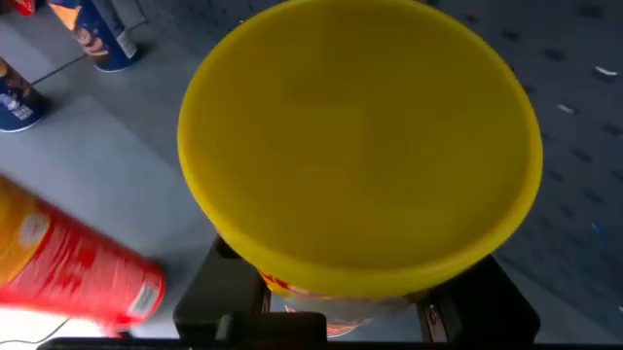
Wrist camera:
Please estimate how far point 141,92 lies from point 88,295. Give it in m.
0.316m
State how much farther from the camera point 98,95 is than point 128,290. Give it in m.
0.193m
Is the separation between point 181,59 and the camera under 1.1m?
Yes
Which is nearer to the camera, would you say: point 88,295 or point 141,92?
Point 88,295
